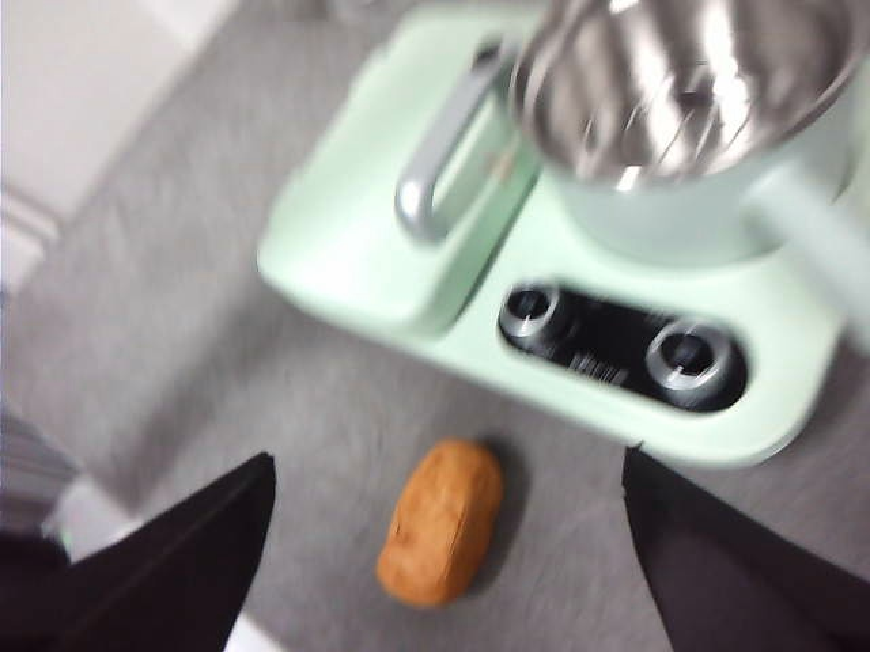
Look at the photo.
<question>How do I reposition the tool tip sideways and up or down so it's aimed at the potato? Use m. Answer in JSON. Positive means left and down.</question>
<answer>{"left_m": 0.004, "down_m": 0.152}</answer>
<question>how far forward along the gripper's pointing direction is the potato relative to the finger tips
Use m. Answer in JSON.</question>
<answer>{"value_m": 0.161}</answer>
